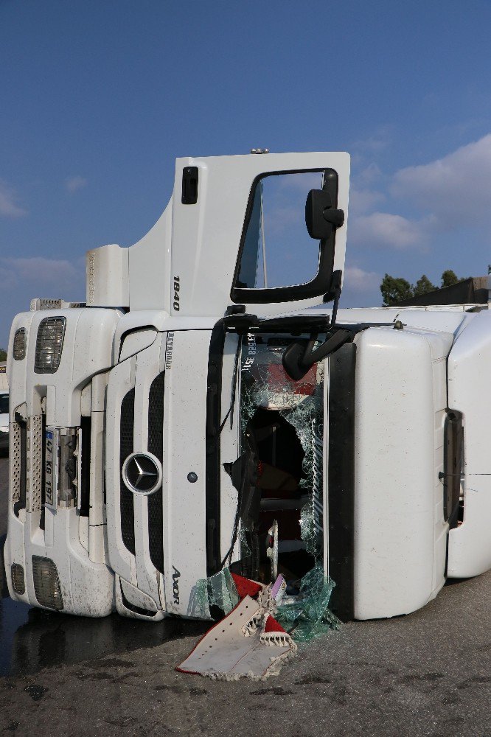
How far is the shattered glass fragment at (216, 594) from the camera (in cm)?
323.2
